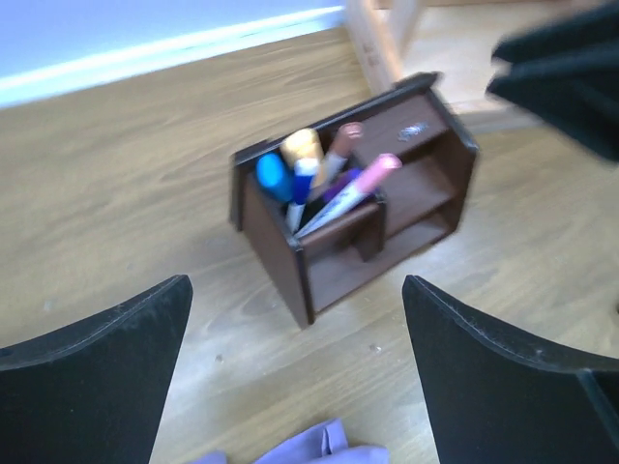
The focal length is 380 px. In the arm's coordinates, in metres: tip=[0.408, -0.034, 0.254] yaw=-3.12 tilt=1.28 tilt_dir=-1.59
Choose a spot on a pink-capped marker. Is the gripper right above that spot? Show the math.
Pink-capped marker: pixel (353, 193)
Spot straight below the gripper: (269, 351)
Offset right in the image ~ 0.046 m
Offset up in the image ~ 0.088 m
Image right, in the arm's axes = (cos(yaw), sin(yaw)) = (cos(-3.12), sin(-3.12)) = (-1.000, -0.022)
Image up, in the arm's axes = (-sin(yaw), cos(yaw)) = (0.022, -1.000)
Move = offset right * image right + offset up * image up = 0.046 * (-1.000, -0.022) + 0.088 * (0.022, -1.000) = (-0.044, -0.089) m
New position = tip + move = (0.408, -0.034) + (-0.044, -0.089) = (0.364, -0.123) m
Length of the move = sqrt((-0.044)**2 + (-0.089)**2) = 0.099 m
Lined up (within 0.02 m)? 0.099 >= 0.02, so no
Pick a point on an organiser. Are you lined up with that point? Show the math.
Organiser: pixel (413, 212)
Spot straight below the gripper: (269, 351)
Offset right in the image ~ 0.119 m
Offset up in the image ~ 0.112 m
Image right, in the arm's axes = (cos(yaw), sin(yaw)) = (cos(-3.12), sin(-3.12)) = (-1.000, -0.022)
Image up, in the arm's axes = (-sin(yaw), cos(yaw)) = (0.022, -1.000)
Move = offset right * image right + offset up * image up = 0.119 * (-1.000, -0.022) + 0.112 * (0.022, -1.000) = (-0.117, -0.115) m
New position = tip + move = (0.408, -0.034) + (-0.117, -0.115) = (0.291, -0.149) m
Length of the move = sqrt((-0.117)**2 + (-0.115)**2) = 0.164 m
Lined up (within 0.02 m)? 0.164 >= 0.02, so no
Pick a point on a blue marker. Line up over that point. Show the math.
Blue marker: pixel (272, 173)
Spot straight below the gripper: (269, 351)
Offset right in the image ~ -0.010 m
Offset up in the image ~ 0.103 m
Image right, in the arm's axes = (cos(yaw), sin(yaw)) = (cos(-3.12), sin(-3.12)) = (-1.000, -0.022)
Image up, in the arm's axes = (-sin(yaw), cos(yaw)) = (0.022, -1.000)
Move = offset right * image right + offset up * image up = -0.010 * (-1.000, -0.022) + 0.103 * (0.022, -1.000) = (0.012, -0.103) m
New position = tip + move = (0.408, -0.034) + (0.012, -0.103) = (0.420, -0.137) m
Length of the move = sqrt(0.012**2 + (-0.103)**2) = 0.104 m
Lined up to begin with (within 0.02 m)? 0.104 >= 0.02, so no
